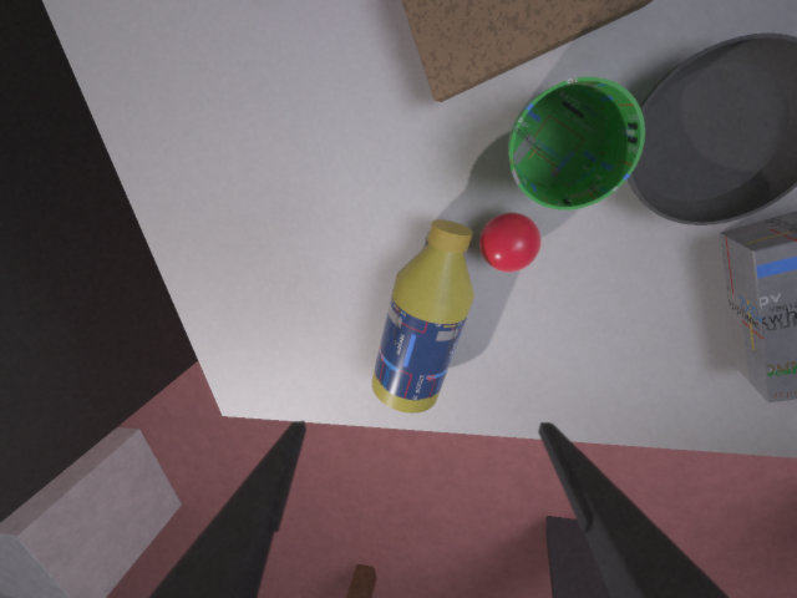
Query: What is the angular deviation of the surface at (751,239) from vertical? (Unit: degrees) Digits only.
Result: 0
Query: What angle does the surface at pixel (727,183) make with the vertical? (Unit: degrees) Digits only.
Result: 89
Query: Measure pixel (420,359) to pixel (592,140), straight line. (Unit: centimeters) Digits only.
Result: 19.1
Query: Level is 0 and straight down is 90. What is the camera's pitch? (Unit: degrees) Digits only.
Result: 60
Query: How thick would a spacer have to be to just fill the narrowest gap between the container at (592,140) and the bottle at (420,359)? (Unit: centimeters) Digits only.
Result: 4.6
